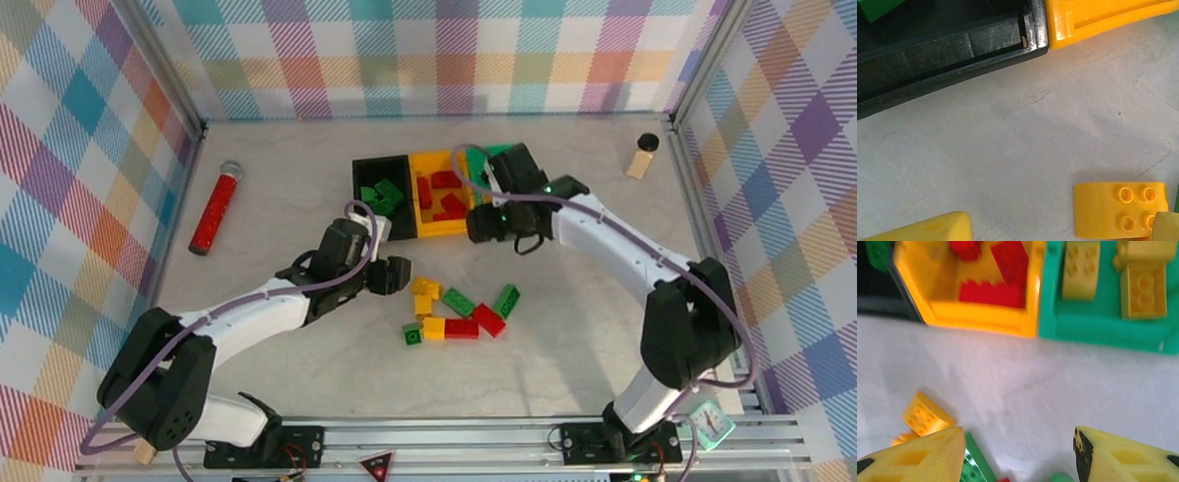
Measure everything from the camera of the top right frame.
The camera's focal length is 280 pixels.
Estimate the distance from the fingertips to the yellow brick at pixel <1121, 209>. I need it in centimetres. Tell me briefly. Estimated at 7.9 cm.
